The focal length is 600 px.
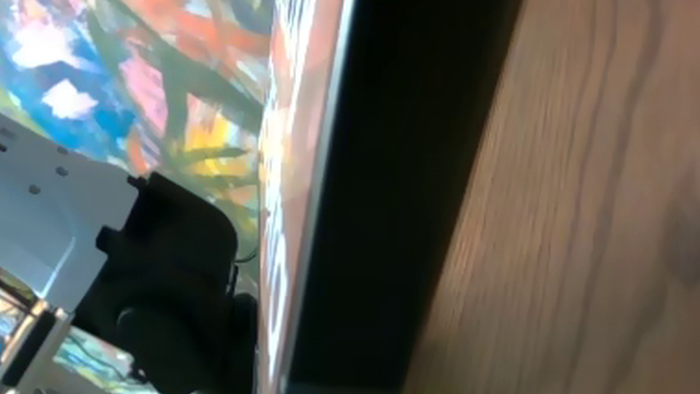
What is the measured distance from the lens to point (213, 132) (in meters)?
1.147

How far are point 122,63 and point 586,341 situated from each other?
1.000m

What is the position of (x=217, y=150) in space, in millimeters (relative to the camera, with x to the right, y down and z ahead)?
(-267, -92, 1184)

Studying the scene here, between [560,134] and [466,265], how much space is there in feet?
0.303

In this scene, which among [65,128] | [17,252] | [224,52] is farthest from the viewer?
[65,128]

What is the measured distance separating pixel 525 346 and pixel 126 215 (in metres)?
0.201

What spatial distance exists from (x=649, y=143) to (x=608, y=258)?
6.5 centimetres

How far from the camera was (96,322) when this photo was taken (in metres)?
0.279

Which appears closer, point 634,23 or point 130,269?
point 130,269

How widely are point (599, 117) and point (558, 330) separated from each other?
0.132 m

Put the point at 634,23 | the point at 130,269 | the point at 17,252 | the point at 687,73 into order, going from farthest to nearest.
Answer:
the point at 634,23, the point at 687,73, the point at 130,269, the point at 17,252

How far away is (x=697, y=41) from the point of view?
333 mm

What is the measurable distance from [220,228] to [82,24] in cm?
86.8

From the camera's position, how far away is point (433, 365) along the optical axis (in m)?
0.325

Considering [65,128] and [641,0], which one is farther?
[65,128]

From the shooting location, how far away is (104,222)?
27.9cm

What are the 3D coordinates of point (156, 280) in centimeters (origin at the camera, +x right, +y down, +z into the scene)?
(-9.6, 4.1, 28.6)

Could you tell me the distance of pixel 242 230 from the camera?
1379mm

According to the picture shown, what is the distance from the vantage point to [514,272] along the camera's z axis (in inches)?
12.73

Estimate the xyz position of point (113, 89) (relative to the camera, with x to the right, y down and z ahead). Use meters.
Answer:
(-0.460, -0.210, 1.129)

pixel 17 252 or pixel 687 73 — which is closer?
pixel 17 252

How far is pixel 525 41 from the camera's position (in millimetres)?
467

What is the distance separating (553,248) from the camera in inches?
12.36
